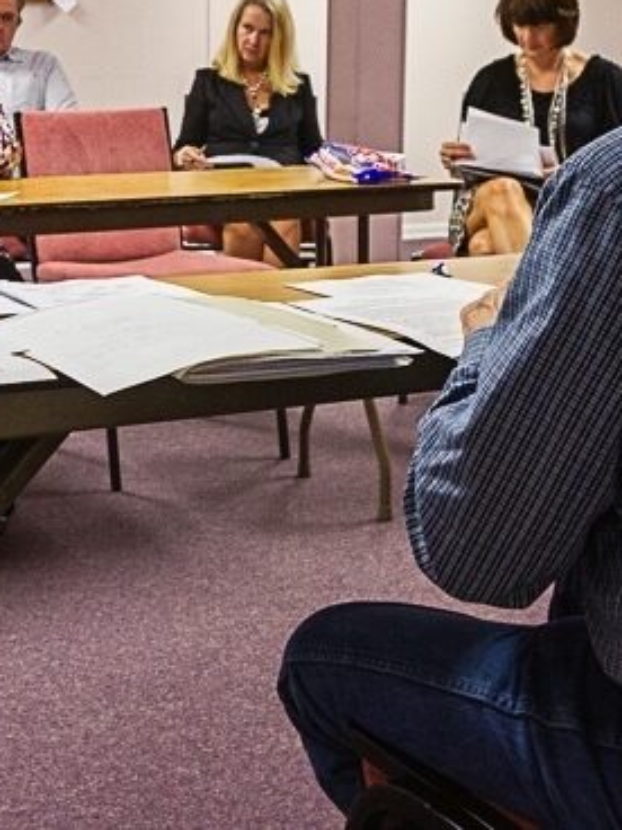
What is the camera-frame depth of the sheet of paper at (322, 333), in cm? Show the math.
Opposite edges: (204, 363), (410, 363)
True span across the line of sight ~ 18.4 cm
Span in the image = 410 - 204 = 206 px
Focal length ~ 1340 px
Depth = focal length * true span / span in the image = 1340 * 18.4 / 206 = 119.7 cm
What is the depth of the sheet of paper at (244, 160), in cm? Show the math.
Opposite edges: (205, 161), (278, 162)
True span across the line of sight ~ 22.9 cm
Span in the image = sqrt((278 - 205)**2 + (162 - 161)**2) = 73 px
Depth = focal length * true span / span in the image = 1340 * 22.9 / 73 = 420.4 cm
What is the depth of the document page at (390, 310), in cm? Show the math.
Opposite edges: (294, 285), (463, 341)
True span across the line of sight ~ 19.3 cm
Span in the image = sqrt((463 - 294)**2 + (341 - 285)**2) = 178 px
Depth = focal length * true span / span in the image = 1340 * 19.3 / 178 = 145.3 cm
